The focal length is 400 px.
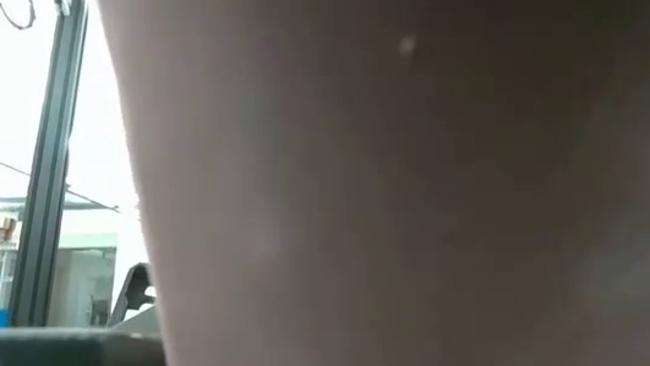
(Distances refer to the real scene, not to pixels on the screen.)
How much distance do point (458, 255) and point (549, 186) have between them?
1.5cm

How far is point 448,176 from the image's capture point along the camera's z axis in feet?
0.174

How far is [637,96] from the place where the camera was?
0.160ft

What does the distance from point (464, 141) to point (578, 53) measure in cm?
1.7

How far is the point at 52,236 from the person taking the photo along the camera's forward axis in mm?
526

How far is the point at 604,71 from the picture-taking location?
0.049 meters

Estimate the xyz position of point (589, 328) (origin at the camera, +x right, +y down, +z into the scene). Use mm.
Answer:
(36, 20, 54)

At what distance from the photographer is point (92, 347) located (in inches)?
1.37

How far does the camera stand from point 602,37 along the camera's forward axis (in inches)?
1.93

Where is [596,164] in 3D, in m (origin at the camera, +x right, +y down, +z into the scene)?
(0.035, -0.002, 0.051)

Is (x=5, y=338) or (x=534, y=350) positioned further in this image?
(x=534, y=350)

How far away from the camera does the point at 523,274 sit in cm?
5.4

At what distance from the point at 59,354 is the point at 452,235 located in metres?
0.046

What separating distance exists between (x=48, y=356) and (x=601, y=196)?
0.064 metres

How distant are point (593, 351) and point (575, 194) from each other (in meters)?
0.022

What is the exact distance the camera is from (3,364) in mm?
35

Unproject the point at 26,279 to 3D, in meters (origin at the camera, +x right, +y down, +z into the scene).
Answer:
(-0.384, 0.124, 0.504)

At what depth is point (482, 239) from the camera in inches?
2.12
